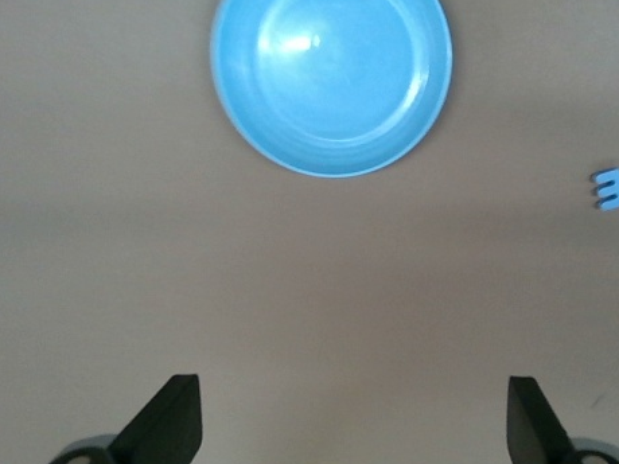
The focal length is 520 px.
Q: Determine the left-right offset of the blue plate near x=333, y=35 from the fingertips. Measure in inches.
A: Left: 1.4 inches.
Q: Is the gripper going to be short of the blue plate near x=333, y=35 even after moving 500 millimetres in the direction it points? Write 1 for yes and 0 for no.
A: 0
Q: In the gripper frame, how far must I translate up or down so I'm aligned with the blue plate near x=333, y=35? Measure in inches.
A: Up: 7.3 inches.
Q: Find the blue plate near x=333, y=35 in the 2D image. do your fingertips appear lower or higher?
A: Lower.
